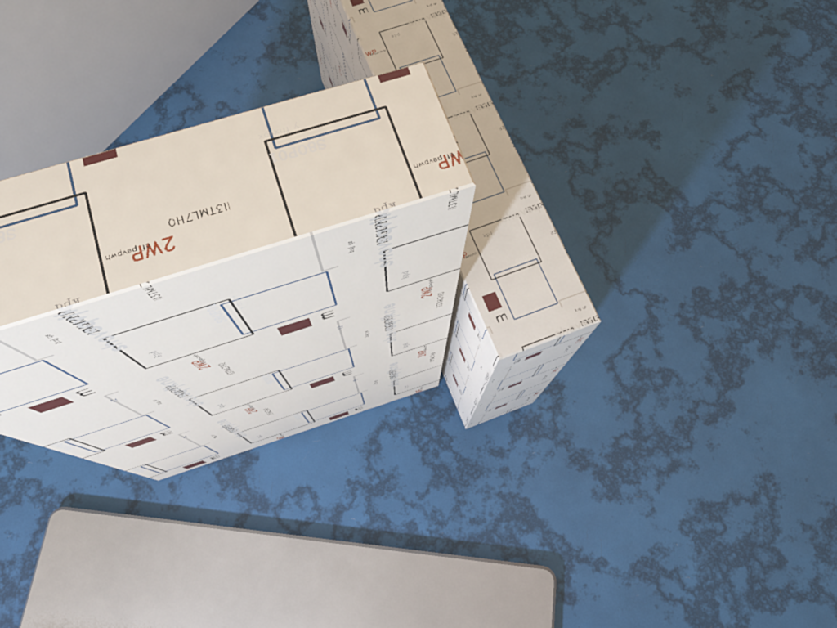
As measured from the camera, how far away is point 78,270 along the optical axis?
21.8 centimetres

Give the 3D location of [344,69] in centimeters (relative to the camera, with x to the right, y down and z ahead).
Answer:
(-4.7, -15.5, 45.1)

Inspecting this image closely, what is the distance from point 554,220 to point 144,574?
0.381 metres

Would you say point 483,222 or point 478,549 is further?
point 478,549

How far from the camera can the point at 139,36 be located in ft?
1.712

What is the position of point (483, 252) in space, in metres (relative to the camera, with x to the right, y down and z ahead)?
(0.031, -0.029, 0.335)

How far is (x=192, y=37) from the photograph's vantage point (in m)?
0.570

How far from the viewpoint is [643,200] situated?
0.556 m

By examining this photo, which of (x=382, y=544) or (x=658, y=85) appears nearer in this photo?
(x=382, y=544)

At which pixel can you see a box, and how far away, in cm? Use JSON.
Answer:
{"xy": [233, 277], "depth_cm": 23.2}

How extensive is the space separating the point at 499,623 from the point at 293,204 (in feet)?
1.083

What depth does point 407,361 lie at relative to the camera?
41.1 centimetres

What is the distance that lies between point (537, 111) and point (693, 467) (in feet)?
0.988

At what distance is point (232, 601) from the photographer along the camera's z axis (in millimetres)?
447

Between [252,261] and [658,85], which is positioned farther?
[658,85]

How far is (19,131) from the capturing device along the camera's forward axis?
1.582ft

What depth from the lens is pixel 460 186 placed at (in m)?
0.229
